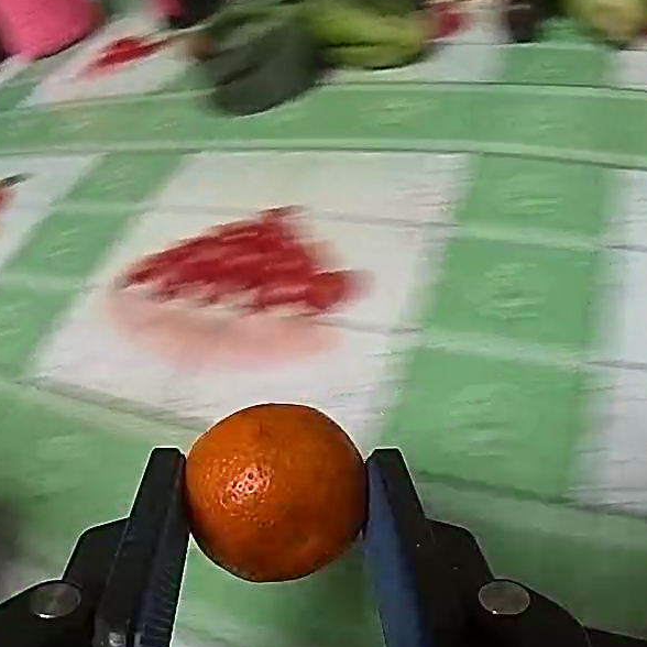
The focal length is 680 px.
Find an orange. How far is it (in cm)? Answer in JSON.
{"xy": [272, 478], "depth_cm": 10.8}
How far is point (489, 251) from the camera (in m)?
0.225
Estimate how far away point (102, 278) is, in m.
0.278
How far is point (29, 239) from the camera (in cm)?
32.0
